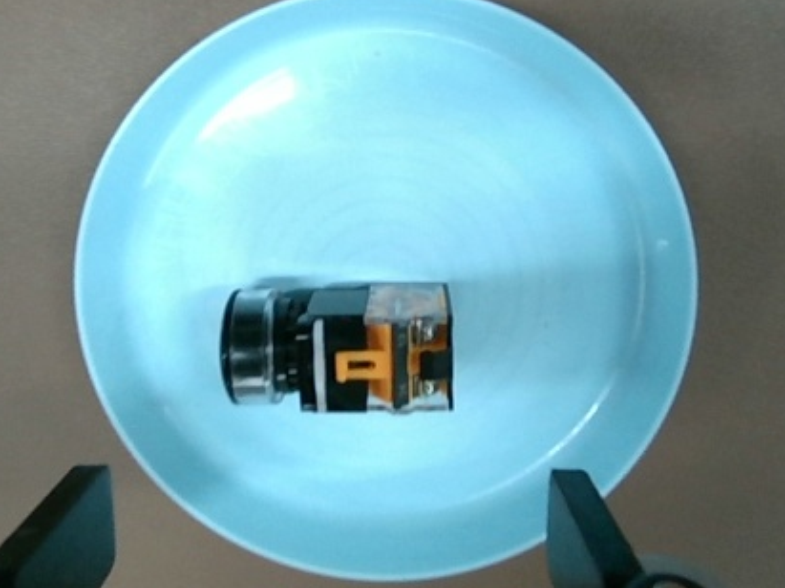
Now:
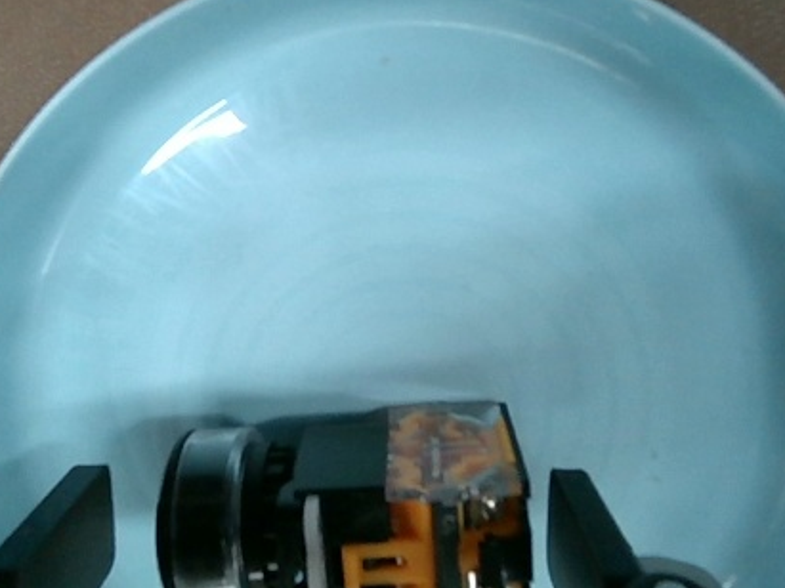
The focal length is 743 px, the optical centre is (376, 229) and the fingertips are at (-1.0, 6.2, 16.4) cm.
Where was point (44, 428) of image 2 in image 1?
[142, 289]
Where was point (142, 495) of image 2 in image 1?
[211, 323]
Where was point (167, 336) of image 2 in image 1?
[225, 230]
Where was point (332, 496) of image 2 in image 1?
[331, 319]
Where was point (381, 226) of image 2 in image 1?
[370, 162]
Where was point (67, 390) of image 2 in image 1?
[158, 264]
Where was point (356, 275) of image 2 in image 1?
[353, 195]
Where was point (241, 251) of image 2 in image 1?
[277, 174]
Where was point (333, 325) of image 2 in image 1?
[336, 227]
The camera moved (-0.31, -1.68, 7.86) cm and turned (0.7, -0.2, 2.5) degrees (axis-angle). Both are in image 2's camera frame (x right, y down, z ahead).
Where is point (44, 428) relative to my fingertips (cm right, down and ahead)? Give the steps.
Match in image 1: (142, 289)
Lens distortion: small
Without the rotation = (142, 289) rotated by (-0.7, 0.2, -2.5) degrees = (148, 308)
Disparity in y = 308 − 428 = -120 px
Pixels from centre = 308 − 229 = 79 px
Depth = (focal length × move down − pixels from centre × move ahead) ÷ disparity = (743 × (-1.68) − 79 × 7.86) ÷ (-120) = (-1248.24 − 620.94) ÷ (-120) = -1869.18 ÷ (-120) = 15.6 cm
Right of the camera = (x − centre x) × depth ÷ focal length = (44 − 376) × 15.6 ÷ 743 = -7.0 cm
Down from the camera = (y − centre y) × depth ÷ focal length = (428 − 229) × 15.6 ÷ 743 = 4.2 cm
From the fingertips = (right, down, depth) − fingertips = (-7.0, 4.2, 15.6) − (-1.0, 6.2, 16.4) = (-6.0, -2.0, -0.8) cm
Is that point where the fingertips would close? no
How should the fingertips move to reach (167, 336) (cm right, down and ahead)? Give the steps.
Match in image 1: (225, 230)
Lens distortion: small
Without the rotation = (225, 230) rotated by (-0.7, 0.2, -2.5) degrees = (228, 246)
Disparity in y = 246 − 336 = -90 px
Pixels from centre = 246 − 229 = 17 px
Depth = (focal length × move down − pixels from centre × move ahead) ÷ disparity = (743 × (-1.68) − 17 × 7.86) ÷ (-90) = (-1248.24 − 133.62) ÷ (-90) = -1381.86 ÷ (-90) = 15.4 cm
Right of the camera = (x − centre x) × depth ÷ focal length = (167 − 376) × 15.4 ÷ 743 = -4.3 cm
Down from the camera = (y − centre y) × depth ÷ focal length = (336 − 229) × 15.4 ÷ 743 = 2.2 cm
From the fingertips = (right, down, depth) − fingertips = (-4.3, 2.2, 15.4) − (-1.0, 6.2, 16.4) = (-3.3, -4.0, -1.0) cm
Is that point where the fingertips would close? no
